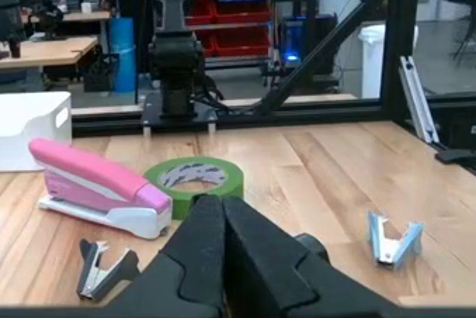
The physical width of the pink stapler comes out to 66 mm.
